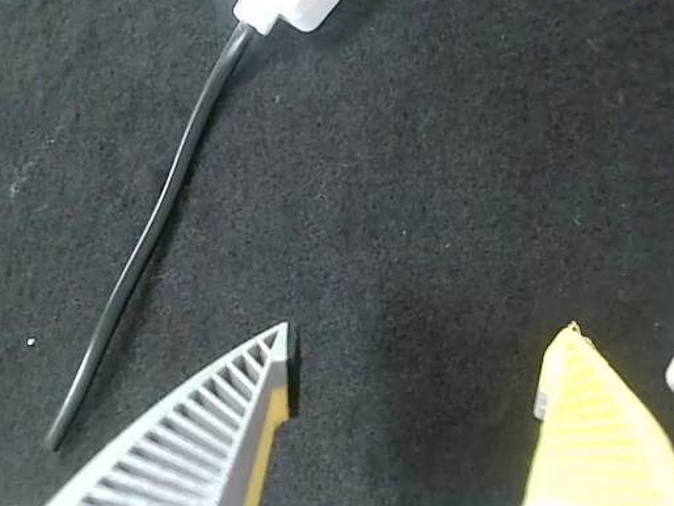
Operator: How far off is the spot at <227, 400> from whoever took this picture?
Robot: 10.6 centimeters
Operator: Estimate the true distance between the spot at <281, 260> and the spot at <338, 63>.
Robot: 6.0 centimeters
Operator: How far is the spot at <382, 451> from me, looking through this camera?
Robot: 14.8 centimeters
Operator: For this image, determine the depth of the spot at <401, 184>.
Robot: 16.0 centimeters
